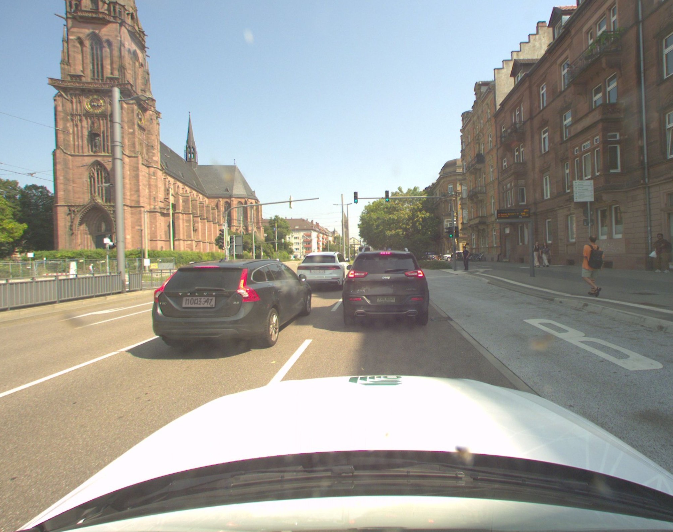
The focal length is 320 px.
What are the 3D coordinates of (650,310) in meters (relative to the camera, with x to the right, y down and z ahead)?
(6.15, 0.86, 5.70)

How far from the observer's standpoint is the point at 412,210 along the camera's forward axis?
203ft

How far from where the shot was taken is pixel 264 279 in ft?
17.3

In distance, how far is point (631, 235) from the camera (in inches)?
590

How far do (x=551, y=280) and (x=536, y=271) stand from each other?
4.80 metres

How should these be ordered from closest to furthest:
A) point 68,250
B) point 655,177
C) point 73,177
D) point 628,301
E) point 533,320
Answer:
1. point 533,320
2. point 628,301
3. point 655,177
4. point 68,250
5. point 73,177

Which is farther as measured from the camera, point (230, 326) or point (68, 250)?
point (68, 250)

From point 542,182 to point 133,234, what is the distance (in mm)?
64982

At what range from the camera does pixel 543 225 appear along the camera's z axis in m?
24.2

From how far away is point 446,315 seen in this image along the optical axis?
7.78 metres

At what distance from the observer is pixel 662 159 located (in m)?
13.2

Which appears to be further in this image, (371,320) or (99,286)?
(99,286)

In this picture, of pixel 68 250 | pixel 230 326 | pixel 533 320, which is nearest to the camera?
pixel 230 326

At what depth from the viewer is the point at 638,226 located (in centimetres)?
1456

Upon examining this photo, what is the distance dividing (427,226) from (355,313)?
190ft

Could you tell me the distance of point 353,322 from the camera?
21.3 ft

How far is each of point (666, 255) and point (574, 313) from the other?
11.4 meters

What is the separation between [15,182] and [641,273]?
9623cm

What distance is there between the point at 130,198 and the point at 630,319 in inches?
2819

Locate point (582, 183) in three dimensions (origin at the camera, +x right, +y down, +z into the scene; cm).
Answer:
(1188, -390, 1419)

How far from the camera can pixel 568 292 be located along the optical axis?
9316 mm

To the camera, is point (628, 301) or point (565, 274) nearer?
point (628, 301)

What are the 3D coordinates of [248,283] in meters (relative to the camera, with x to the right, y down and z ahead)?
(-1.34, 0.26, 5.28)
